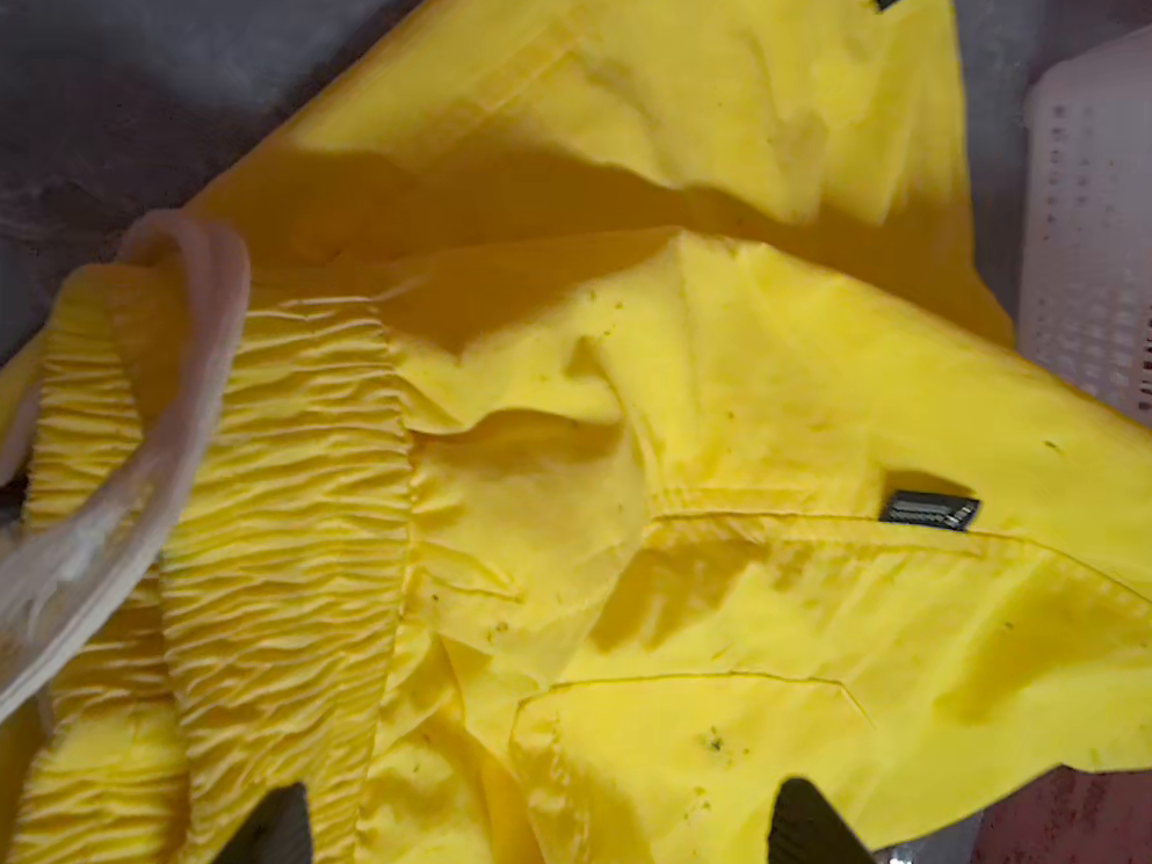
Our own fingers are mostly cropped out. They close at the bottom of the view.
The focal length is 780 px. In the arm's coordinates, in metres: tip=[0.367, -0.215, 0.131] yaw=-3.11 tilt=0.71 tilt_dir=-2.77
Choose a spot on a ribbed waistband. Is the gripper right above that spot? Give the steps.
Ribbed waistband: pixel (279, 510)
Going straight down, the gripper lands at: (290, 588)
Offset right in the picture ~ -0.001 m
Offset up in the picture ~ 0.016 m
Picture right, in the arm's axes = (cos(yaw), sin(yaw)) = (cos(-3.11), sin(-3.11)) = (-1.000, -0.032)
Picture up, in the arm's axes = (-sin(yaw), cos(yaw)) = (0.032, -1.000)
Move = offset right * picture right + offset up * picture up = -0.001 * (-1.000, -0.032) + 0.016 * (0.032, -1.000) = (0.002, -0.016) m
New position = tip + move = (0.367, -0.215) + (0.002, -0.016) = (0.369, -0.231) m
Length of the move = sqrt(0.002**2 + (-0.016)**2) = 0.016 m
Lined up (within 0.02 m)? 0.016 < 0.02, so yes
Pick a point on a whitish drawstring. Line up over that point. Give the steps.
Whitish drawstring: pixel (218, 332)
Going straight down, the gripper lands at: (290, 588)
Offset right in the picture ~ -0.010 m
Offset up in the picture ~ 0.049 m
Picture right, in the arm's axes = (cos(yaw), sin(yaw)) = (cos(-3.11), sin(-3.11)) = (-1.000, -0.032)
Picture up, in the arm's axes = (-sin(yaw), cos(yaw)) = (0.032, -1.000)
Move = offset right * picture right + offset up * picture up = -0.010 * (-1.000, -0.032) + 0.049 * (0.032, -1.000) = (0.012, -0.049) m
New position = tip + move = (0.367, -0.215) + (0.012, -0.049) = (0.379, -0.264) m
Length of the move = sqrt(0.012**2 + (-0.049)**2) = 0.050 m
Lined up already (within 0.02 m)? 0.050 >= 0.02, so no
